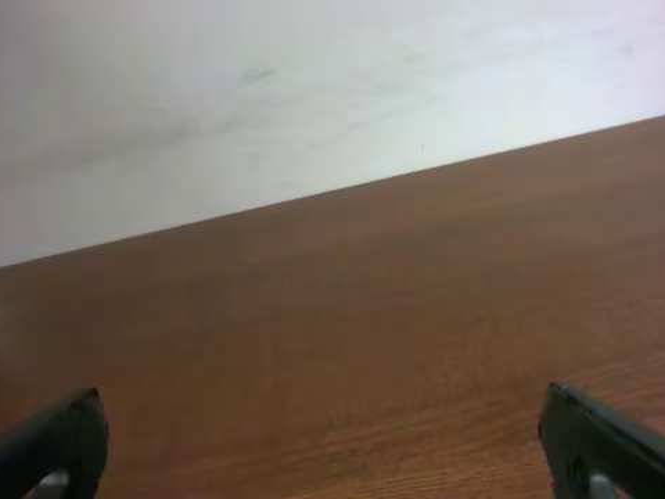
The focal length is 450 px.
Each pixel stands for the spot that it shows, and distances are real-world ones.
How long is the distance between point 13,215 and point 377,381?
58.6 centimetres

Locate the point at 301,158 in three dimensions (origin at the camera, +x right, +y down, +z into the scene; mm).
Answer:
(-42, -123, 610)

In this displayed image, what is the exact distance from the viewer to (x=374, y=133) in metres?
0.598

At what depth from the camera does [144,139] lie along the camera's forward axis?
583mm

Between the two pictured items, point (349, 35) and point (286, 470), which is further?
point (349, 35)

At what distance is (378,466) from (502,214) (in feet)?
1.025

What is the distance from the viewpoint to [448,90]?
576 millimetres

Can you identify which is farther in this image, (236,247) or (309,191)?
(309,191)

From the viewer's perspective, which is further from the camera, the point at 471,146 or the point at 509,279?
the point at 471,146

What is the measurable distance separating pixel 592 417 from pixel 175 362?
0.370 metres

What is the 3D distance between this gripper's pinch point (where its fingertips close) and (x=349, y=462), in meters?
0.203

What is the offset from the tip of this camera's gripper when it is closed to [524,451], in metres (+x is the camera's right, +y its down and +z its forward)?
(0.111, 0.081, 0.160)

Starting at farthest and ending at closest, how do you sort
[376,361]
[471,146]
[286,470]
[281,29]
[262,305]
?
[471,146]
[281,29]
[262,305]
[376,361]
[286,470]

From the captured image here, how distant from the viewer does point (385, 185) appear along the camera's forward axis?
0.611 metres

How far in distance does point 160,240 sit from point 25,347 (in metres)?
0.211

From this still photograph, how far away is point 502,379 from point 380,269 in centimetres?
17.2

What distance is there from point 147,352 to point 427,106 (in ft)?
1.449

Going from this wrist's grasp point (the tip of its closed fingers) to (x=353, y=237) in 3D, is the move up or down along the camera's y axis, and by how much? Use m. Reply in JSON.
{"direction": "up", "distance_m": 0.047}

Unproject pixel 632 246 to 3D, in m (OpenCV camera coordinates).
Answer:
(0.260, -0.003, 0.389)

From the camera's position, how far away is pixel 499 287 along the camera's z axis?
0.382 m

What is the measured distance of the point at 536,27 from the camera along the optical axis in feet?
1.783

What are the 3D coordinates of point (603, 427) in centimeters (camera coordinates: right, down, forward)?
(4.5, 3.0, 7.5)

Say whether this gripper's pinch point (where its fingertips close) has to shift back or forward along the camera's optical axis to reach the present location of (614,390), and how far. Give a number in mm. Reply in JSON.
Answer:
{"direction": "forward", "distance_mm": 181}

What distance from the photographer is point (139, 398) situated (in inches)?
14.26

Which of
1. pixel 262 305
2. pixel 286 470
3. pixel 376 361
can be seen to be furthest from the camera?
pixel 262 305

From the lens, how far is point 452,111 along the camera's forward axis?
589 mm

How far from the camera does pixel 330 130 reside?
59.2cm
